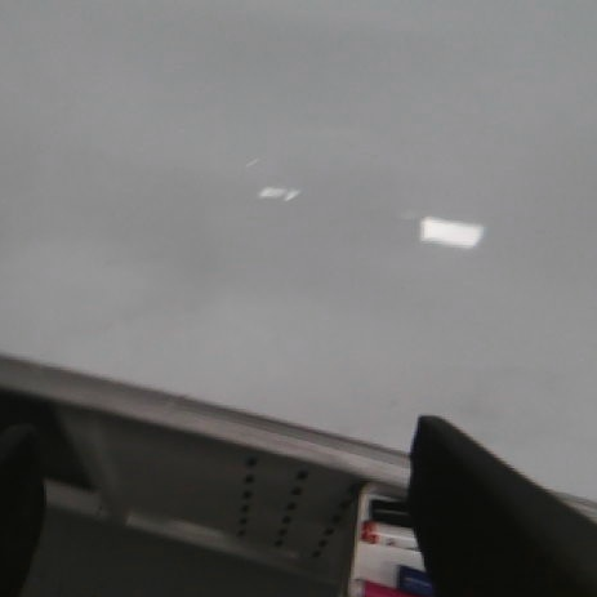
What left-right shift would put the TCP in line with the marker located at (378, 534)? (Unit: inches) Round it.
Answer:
right by 4
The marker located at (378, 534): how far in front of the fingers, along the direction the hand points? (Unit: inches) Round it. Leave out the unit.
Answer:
10
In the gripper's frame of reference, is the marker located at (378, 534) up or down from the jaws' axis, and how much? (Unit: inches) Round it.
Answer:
down by 10
